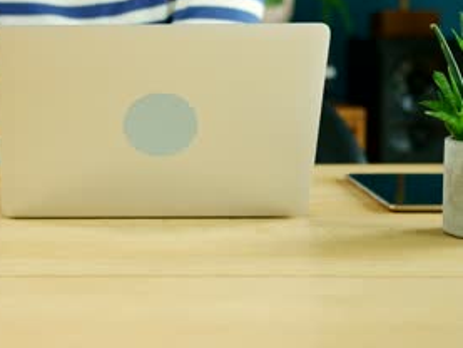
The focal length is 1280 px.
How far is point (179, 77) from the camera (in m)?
1.155
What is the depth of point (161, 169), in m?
1.180
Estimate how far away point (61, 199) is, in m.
1.203
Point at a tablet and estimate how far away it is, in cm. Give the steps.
Pixel: (403, 189)
Endpoints: (348, 178), (442, 196)
Span in pixels = √((442 - 348)² + (196 - 178)²) = 96 px
Physical span ≈ 9.7 cm
Depth = focal length × physical span / span in pixels = 1280 × 9.7 / 96 = 129.3 cm
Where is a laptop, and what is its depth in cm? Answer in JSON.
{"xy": [159, 117], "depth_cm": 115.5}
